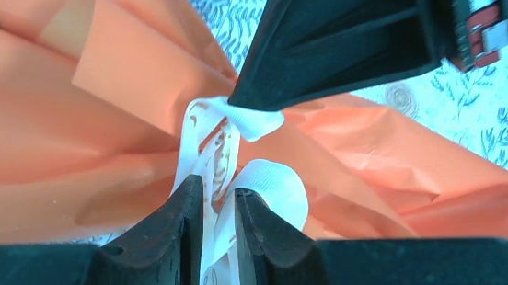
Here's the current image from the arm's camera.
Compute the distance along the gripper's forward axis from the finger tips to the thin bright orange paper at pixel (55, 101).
0.035 m
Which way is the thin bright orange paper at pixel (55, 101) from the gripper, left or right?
Left
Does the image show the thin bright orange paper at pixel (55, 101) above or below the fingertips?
Above
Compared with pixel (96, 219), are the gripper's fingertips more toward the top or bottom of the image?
Top
